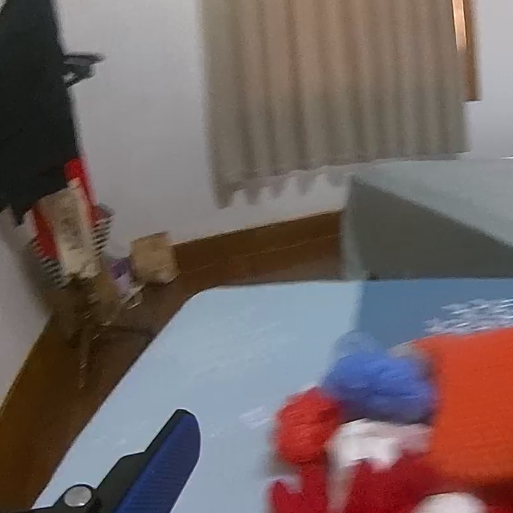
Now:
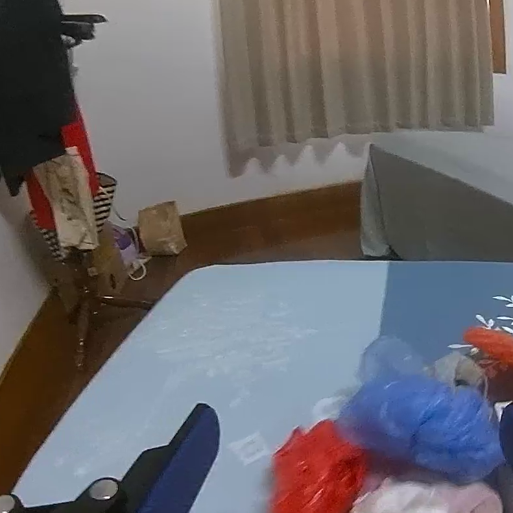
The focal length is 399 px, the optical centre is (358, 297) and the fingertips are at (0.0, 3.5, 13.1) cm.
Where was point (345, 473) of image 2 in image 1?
[326, 418]
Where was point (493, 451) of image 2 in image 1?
[423, 395]
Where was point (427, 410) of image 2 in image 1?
[378, 369]
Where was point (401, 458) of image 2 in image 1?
[360, 404]
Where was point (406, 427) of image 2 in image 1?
[363, 381]
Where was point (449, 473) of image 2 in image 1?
[394, 413]
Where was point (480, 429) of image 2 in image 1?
[414, 379]
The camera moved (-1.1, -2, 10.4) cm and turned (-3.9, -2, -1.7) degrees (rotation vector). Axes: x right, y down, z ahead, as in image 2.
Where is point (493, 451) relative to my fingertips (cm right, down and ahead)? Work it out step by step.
Match in image 1: (423, 395)
Lens distortion: too large to triangulate
Depth by eye ≈ 17.3 cm
Right of the camera ≈ 6.4 cm
Down from the camera ≈ 7.4 cm
From the fingertips = (right, down, depth) − fingertips = (6.4, 7.4, 17.3) − (0.0, 3.5, 13.1) = (6.4, 3.9, 4.2) cm
Is that point where the fingertips would close? no
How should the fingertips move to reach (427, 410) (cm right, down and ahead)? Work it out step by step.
Match in image 1: (378, 369)
Lens distortion: small
Corrected for the turn = (378, 369) rotated by (3.9, 2, 1.7) degrees = (390, 342)
Shift in y = 342 − 410 = -68 px
Pixels from centre = 342 − 297 = 45 px
Depth = (focal length × move down − pixels from centre × move ahead) / shift = (399 × (-2) − 45 × 10.4) / (-68) = (-798 − 468) / (-68) = -1266 / (-68) = 18.6 cm
Right of the camera ≈ 3.3 cm
Down from the camera ≈ 5.5 cm
From the fingertips = (right, down, depth) − fingertips = (3.3, 5.5, 18.6) − (0.0, 3.5, 13.1) = (3.3, 2.0, 5.5) cm
Is that point where the fingertips would close? no
